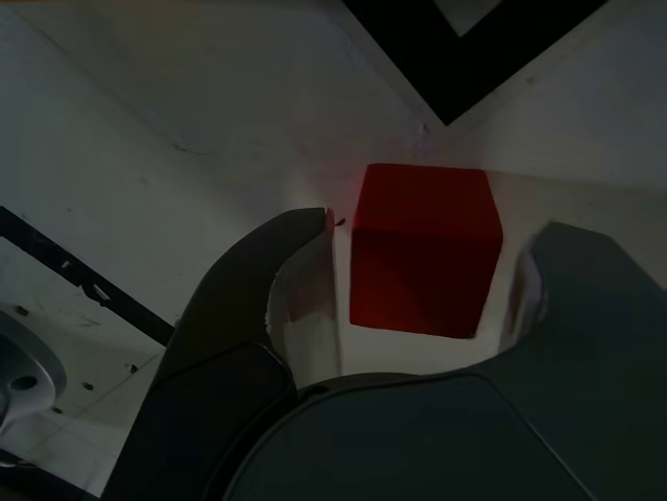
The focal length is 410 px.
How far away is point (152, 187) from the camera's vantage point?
0.542 ft

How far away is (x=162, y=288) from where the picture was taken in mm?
200

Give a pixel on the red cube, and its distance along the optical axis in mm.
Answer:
(421, 251), 107 mm

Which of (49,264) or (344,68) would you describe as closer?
(344,68)

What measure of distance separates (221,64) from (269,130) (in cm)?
2.6

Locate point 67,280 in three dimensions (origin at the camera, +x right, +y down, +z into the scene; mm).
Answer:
(-138, 15, 210)

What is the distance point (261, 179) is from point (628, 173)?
4.87 inches

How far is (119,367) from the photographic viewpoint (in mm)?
251

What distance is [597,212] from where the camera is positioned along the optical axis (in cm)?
13.7

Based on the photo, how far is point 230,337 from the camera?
7.5 centimetres

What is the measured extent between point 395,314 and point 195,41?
106 mm

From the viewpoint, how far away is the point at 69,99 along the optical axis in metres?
0.148

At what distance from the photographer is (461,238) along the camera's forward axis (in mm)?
104

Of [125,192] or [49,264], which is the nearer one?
[125,192]

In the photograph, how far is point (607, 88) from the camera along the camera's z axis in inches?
4.54

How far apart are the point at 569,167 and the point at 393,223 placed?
0.067 metres

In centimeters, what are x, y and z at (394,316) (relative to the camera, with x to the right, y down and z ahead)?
(1.8, 1.9, 11.8)

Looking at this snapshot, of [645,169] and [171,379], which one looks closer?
[171,379]
